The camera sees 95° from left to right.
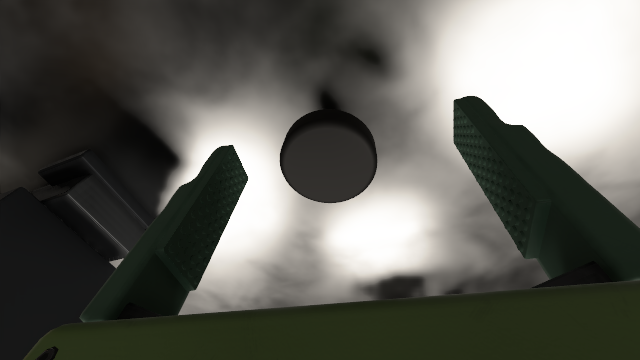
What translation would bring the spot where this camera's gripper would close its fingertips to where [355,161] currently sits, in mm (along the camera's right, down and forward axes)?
(10, 8, 18)

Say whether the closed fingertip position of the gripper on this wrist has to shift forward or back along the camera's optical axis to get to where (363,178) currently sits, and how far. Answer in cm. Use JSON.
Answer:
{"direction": "forward", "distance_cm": 2.4}

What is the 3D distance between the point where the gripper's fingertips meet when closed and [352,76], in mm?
59

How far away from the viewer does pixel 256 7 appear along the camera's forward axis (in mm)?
164

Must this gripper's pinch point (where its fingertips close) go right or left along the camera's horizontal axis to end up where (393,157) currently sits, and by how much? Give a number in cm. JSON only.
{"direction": "right", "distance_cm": 4.3}

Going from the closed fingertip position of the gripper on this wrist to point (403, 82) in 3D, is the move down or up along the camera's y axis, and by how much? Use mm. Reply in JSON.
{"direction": "up", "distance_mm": 42}

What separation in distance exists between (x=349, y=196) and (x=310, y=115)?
5.3cm

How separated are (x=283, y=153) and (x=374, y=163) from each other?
5.1cm

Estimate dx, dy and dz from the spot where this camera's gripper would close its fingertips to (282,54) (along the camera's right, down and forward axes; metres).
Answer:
(-0.032, -0.057, 0.032)

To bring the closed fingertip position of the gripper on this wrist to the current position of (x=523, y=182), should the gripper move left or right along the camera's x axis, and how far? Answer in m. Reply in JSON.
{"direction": "right", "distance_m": 0.044}

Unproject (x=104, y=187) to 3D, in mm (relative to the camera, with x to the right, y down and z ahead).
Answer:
(-171, 6, 236)

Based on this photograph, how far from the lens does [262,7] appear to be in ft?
0.537

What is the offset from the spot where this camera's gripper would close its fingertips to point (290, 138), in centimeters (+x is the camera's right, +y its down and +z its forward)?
(-2.5, -0.5, 1.4)

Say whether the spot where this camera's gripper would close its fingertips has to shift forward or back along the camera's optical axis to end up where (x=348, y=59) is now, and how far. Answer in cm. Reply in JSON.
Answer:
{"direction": "forward", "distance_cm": 3.1}

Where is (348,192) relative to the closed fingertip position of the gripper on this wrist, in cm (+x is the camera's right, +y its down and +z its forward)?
(0.7, 2.5, 3.1)

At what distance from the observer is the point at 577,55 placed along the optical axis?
16.5 centimetres

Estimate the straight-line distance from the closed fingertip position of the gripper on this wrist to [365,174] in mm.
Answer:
32

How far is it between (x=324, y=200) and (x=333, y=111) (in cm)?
5.4

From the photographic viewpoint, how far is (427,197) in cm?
22.9

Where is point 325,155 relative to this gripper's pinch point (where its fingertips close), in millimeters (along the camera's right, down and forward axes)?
(-6, 4, 18)
